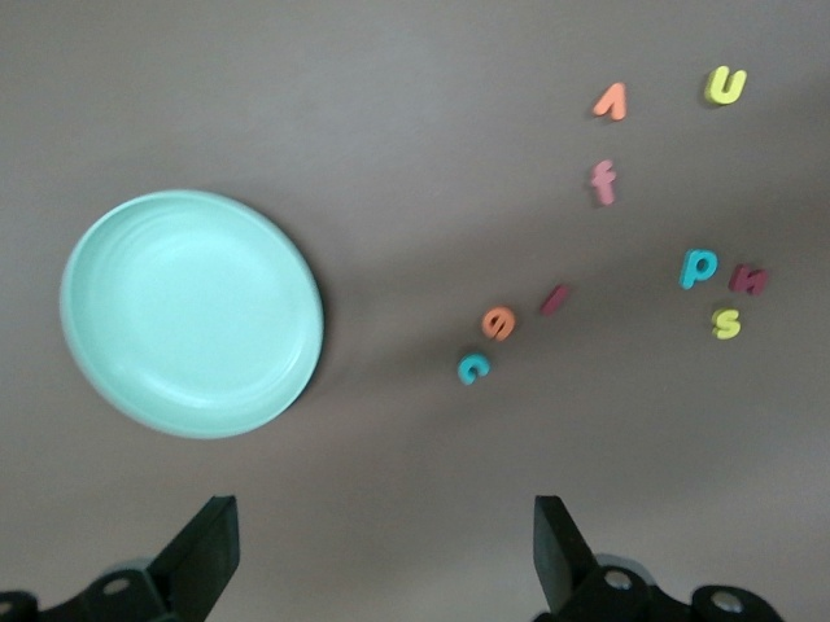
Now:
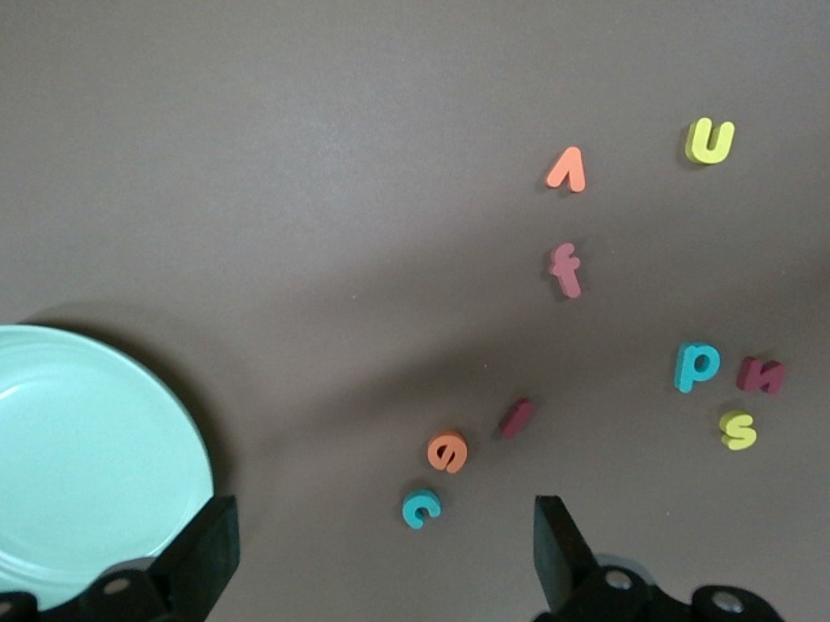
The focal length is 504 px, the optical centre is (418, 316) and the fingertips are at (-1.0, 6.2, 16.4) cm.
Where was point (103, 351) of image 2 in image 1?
[245, 217]
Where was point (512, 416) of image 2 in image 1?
[551, 298]
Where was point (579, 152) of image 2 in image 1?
[622, 87]
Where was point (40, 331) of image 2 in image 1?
[202, 199]
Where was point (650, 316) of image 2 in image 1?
[665, 225]
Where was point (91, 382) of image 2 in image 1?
[231, 244]
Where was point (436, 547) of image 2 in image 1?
[482, 402]
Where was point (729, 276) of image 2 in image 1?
[730, 197]
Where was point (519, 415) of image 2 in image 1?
[556, 297]
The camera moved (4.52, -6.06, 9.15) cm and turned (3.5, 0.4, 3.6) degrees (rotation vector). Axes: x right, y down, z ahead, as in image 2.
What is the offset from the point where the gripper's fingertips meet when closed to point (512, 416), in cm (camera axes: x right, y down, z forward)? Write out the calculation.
Same point in image 1: (551, 298)
Lens distortion: small
Without the rotation = (551, 298) rotated by (-3.5, -0.4, -3.6) degrees = (547, 321)
Parallax in y = 321 - 416 = -95 px
Pixels from centre = 321 - 316 = 5 px
Depth = (focal length × move down - pixels from centre × move ahead) / parallax = (504 × (-6.06) - 5 × 9.15) / (-95) = (-3054.24 - 45.75) / (-95) = -3099.99 / (-95) = 32.6 cm
Right of the camera = (x - centre x) × depth / focal length = (512 - 418) × 32.6 / 504 = 6.1 cm
Down from the camera = (y - centre y) × depth / focal length = (416 - 316) × 32.6 / 504 = 6.5 cm
Offset = (right, down, depth) - fingertips = (6.1, 6.5, 32.6) - (-1.0, 6.2, 16.4) = (7.1, 0.3, 16.2) cm
If I closed now, would that point be between the fingertips? no
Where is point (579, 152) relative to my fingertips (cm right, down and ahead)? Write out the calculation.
Same point in image 1: (622, 87)
Lens distortion: small
Without the rotation = (622, 87) rotated by (-3.5, -0.4, -3.6) degrees = (599, 112)
Parallax in y = 112 - 152 = -40 px
Pixels from centre = 112 - 316 = -204 px
Depth = (focal length × move down - pixels from centre × move ahead) / parallax = (504 × (-6.06) - (-204) × 9.15) / (-40) = (-3054.24 - (-1866.6)) / (-40) = -1187.64 / (-40) = 29.7 cm
Right of the camera = (x - centre x) × depth / focal length = (579 - 418) × 29.7 / 504 = 9.5 cm
Down from the camera = (y - centre y) × depth / focal length = (152 - 316) × 29.7 / 504 = -9.7 cm
Offset = (right, down, depth) - fingertips = (9.5, -9.7, 29.7) - (-1.0, 6.2, 16.4) = (10.5, -15.9, 13.3) cm
If I closed now, would that point be between the fingertips? no
